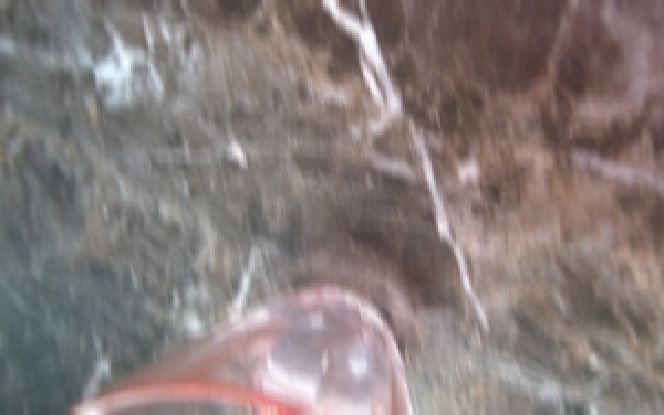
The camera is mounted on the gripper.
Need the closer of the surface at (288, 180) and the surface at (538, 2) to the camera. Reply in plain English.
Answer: Pretty sure it's the surface at (538, 2).
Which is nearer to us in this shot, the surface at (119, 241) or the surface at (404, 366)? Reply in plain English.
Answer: Looks like the surface at (404, 366).
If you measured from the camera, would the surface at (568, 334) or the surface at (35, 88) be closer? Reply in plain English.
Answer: The surface at (568, 334) is nearer.
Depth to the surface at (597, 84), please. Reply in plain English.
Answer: That's 138mm.
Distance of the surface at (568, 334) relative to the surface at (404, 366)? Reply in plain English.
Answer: Approximately 71mm.
